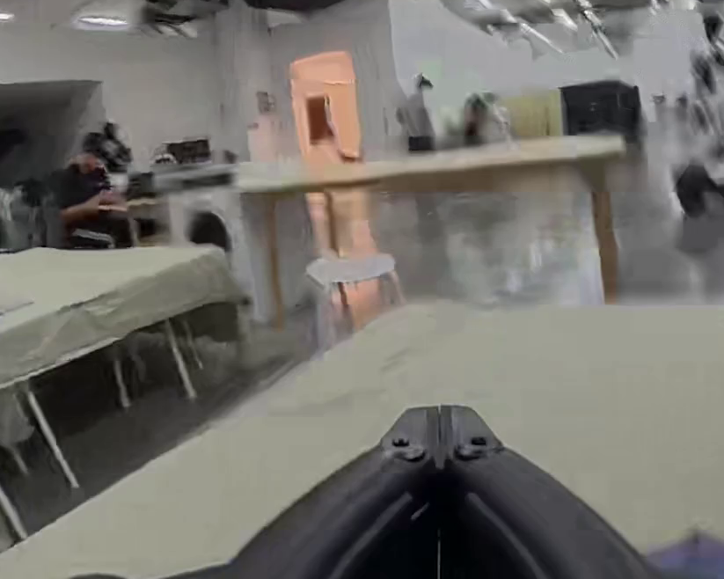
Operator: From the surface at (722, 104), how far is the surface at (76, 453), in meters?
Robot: 4.18 metres.
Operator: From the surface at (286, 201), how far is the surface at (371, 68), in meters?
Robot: 4.99 metres.
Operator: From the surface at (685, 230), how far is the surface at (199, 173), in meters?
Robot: 3.13 metres.
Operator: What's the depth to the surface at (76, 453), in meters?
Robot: 1.66 metres.
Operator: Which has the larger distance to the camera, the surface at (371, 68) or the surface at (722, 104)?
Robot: The surface at (371, 68).
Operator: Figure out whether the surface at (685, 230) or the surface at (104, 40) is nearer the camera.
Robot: The surface at (685, 230).
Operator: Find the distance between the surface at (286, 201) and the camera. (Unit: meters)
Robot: 2.56 metres.
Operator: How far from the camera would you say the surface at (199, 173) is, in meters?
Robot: 2.57 metres.
